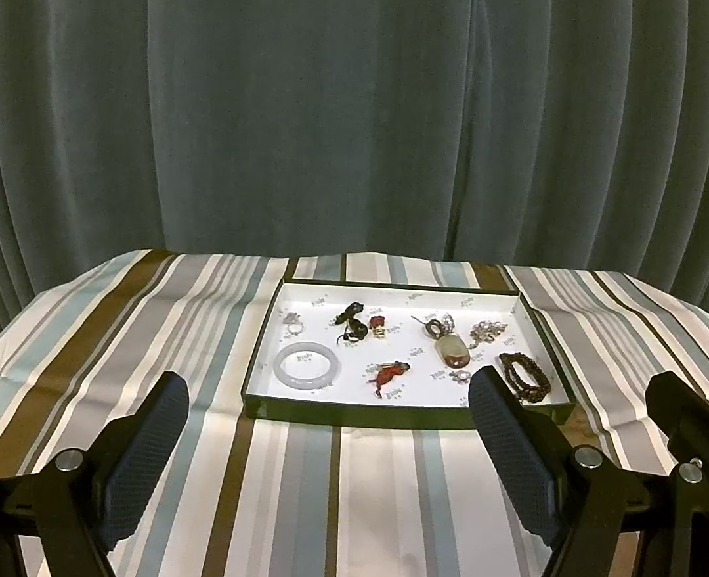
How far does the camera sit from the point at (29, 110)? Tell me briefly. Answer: Maybe 626 mm.
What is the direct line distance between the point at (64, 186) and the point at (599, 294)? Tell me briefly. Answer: Roughly 1155 mm.
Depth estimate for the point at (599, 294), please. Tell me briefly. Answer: I'd estimate 626 mm.
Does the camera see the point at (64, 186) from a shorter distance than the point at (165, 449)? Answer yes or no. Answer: no
